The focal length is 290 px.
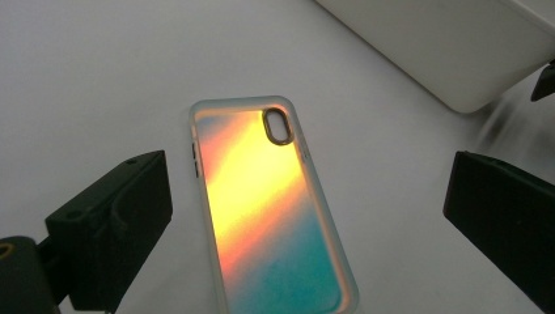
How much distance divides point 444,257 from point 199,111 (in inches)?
7.63

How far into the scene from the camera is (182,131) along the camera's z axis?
188 millimetres

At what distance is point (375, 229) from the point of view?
18.7cm

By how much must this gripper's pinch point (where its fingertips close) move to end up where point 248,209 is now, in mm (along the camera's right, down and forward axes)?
(-28, 30, 60)

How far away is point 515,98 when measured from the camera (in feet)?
0.998

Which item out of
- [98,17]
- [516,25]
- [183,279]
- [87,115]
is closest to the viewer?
[183,279]

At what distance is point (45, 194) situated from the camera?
14.9 cm

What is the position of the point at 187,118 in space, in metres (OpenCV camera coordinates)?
(-0.061, -0.027, 0.194)

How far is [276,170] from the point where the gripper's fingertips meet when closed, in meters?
0.079

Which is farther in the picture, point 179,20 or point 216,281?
point 179,20

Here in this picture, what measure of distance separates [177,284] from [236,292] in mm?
30

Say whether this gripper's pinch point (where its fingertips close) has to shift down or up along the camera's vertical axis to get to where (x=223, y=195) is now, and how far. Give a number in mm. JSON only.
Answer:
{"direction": "down", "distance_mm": 21}

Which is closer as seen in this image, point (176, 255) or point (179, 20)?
point (176, 255)

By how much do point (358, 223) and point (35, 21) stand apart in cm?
26.7

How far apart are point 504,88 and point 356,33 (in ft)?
0.452

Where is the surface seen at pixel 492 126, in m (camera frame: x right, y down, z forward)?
(0.208, -0.030, 0.272)

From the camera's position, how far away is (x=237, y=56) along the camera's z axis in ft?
0.771

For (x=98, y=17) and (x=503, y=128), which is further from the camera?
(x=503, y=128)

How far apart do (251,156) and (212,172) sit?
28 mm

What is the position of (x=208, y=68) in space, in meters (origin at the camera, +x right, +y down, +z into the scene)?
(-0.054, -0.069, 0.221)

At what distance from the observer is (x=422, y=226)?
19.7 cm

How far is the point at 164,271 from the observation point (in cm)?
14.5

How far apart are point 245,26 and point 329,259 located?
0.208 meters

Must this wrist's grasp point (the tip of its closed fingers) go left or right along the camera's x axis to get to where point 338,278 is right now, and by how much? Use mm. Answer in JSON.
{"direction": "right", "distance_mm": 26}

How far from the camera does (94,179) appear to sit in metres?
0.159

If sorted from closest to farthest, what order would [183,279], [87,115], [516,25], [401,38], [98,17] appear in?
[183,279] → [87,115] → [516,25] → [98,17] → [401,38]

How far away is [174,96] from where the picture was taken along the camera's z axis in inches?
7.88
